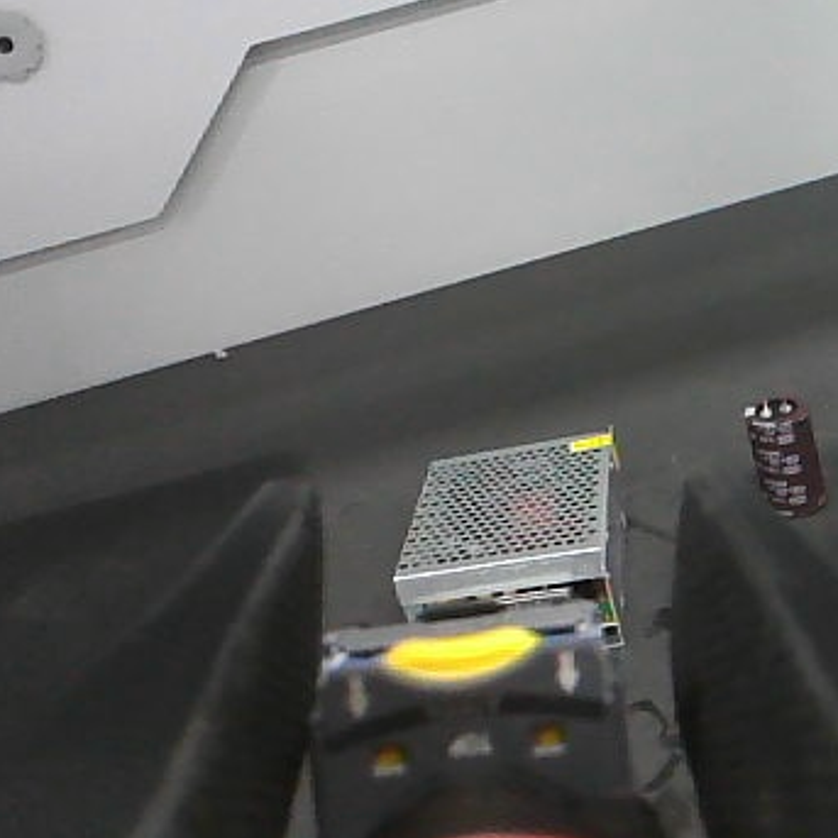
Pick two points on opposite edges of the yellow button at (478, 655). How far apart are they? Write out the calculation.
Physical size: about 1.3 cm
Endpoints: (390, 667), (533, 648)
Size in the image = sqrt((533 - 390)^2 + (667 - 648)^2) = 144 px
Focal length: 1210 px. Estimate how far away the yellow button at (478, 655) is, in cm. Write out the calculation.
Depth = focal length * physical size / size in the image = 1210 * 1.3 / 144 = 10.9 cm
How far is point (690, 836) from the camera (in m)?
0.41
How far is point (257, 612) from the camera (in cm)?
9.0
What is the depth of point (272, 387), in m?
0.90
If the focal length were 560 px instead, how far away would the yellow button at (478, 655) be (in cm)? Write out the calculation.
Depth = focal length * physical size / size in the image = 560 * 1.3 / 144 = 5.1 cm
